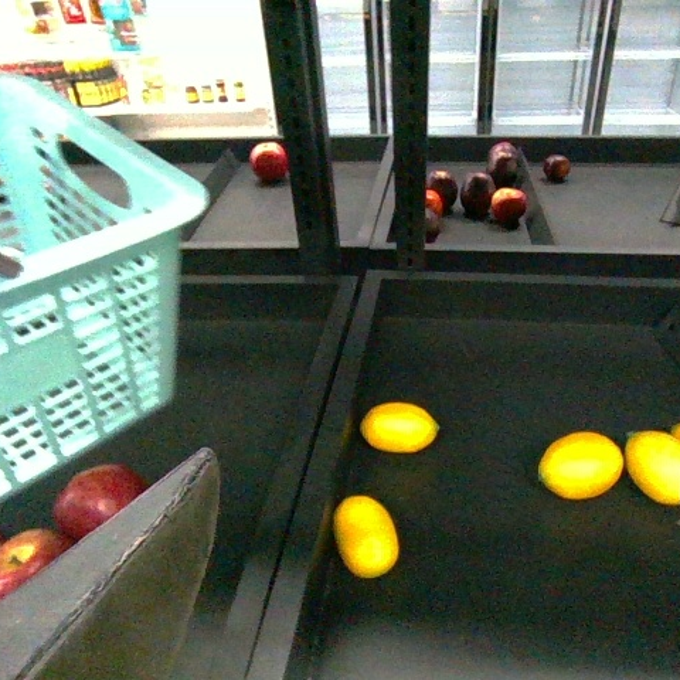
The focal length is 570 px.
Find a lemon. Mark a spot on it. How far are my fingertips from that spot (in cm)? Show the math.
Where the fingertips would meet: pixel (448, 473), depth: about 10.0 cm
Lemon: pixel (581, 466), depth: about 57.3 cm
Forward = object depth - fingertip depth = 57.3 - 10.0 = 47.3 cm
Right of the fingertips: about 17.3 cm
Down from the fingertips: about 10.0 cm
Distance = sqrt(forward^2 + right^2 + down^2) = sqrt(47.3^2 + 17.3^2 + 10.0^2) = 51.3 cm
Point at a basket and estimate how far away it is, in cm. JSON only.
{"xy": [61, 347], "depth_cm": 34.6}
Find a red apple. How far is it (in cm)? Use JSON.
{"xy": [99, 492], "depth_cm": 45.9}
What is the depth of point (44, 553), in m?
0.431
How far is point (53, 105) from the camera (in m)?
0.411
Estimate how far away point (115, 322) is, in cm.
36.4
